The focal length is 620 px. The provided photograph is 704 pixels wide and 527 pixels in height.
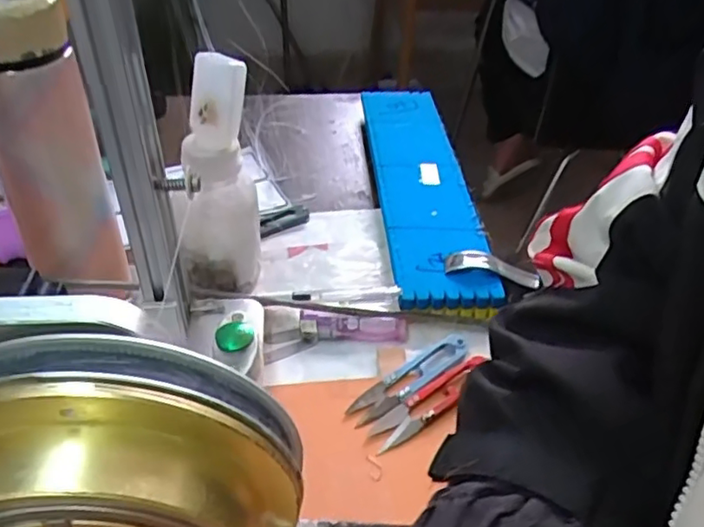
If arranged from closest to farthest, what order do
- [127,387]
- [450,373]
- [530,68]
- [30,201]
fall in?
[127,387]
[30,201]
[450,373]
[530,68]

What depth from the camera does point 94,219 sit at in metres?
0.410

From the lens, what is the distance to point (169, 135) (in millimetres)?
658

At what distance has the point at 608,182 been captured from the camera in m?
0.287

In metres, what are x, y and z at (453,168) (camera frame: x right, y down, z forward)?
(0.096, -0.090, 0.585)

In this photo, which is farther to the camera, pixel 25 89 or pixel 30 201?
pixel 30 201

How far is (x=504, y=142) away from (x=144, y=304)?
55.42 inches

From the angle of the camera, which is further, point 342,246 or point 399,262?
point 342,246

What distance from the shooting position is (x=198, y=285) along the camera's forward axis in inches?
18.20

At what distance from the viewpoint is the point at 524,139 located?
161.7 cm

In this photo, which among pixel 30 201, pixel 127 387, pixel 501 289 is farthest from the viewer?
pixel 501 289

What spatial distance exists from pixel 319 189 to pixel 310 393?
0.782ft

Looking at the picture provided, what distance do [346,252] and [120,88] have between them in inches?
10.28

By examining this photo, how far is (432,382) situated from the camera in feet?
1.352

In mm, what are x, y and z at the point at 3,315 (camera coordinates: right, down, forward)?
(-97, 14, 170)

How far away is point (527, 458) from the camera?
0.780 feet

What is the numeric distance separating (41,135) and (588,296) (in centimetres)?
30.6

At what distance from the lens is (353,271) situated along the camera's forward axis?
0.506m

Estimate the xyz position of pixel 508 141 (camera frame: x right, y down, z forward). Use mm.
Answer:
(413, -322, 1626)

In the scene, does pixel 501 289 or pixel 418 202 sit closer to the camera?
pixel 501 289

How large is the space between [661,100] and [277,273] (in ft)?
3.129

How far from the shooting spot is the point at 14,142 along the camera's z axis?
34.3cm

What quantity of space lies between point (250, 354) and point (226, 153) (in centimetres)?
13.5
